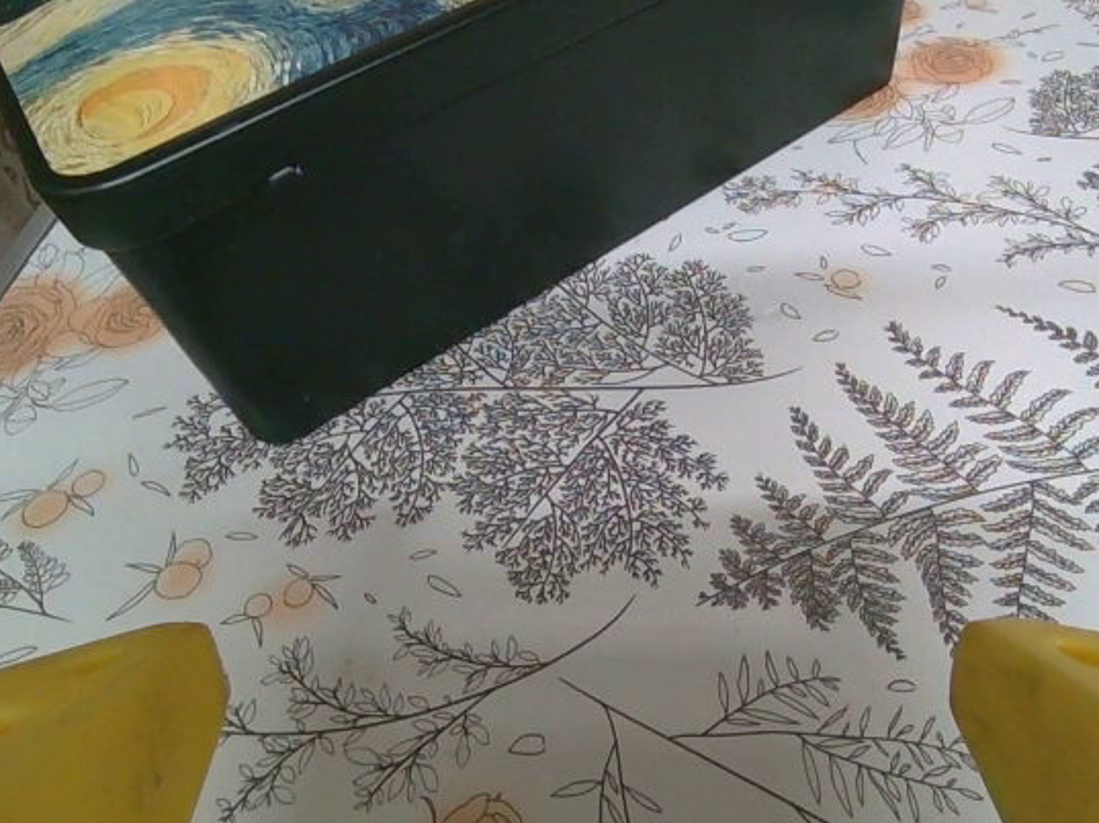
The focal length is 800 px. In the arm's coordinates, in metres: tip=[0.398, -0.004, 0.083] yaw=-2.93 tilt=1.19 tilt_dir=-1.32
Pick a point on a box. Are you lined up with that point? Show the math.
Box: pixel (451, 179)
Going straight down, the gripper lands at: (653, 800)
Offset right in the picture ≈ -0.038 m
Offset up in the picture ≈ 0.118 m
Picture right, in the arm's axes = (cos(yaw), sin(yaw)) = (cos(-2.93), sin(-2.93)) = (-0.978, -0.210)
Picture up, in the arm's axes = (-sin(yaw), cos(yaw)) = (0.210, -0.978)
Move = offset right · picture right + offset up · picture up = -0.038 · (-0.978, -0.210) + 0.118 · (0.210, -0.978) = (0.062, -0.107) m
Goal = tip + move = (0.398, -0.004) + (0.062, -0.107) = (0.460, -0.111) m
Length of the move = √(0.062² + (-0.107)²) = 0.124 m
Lined up (within 0.02 m)? 0.124 ≥ 0.02, so no
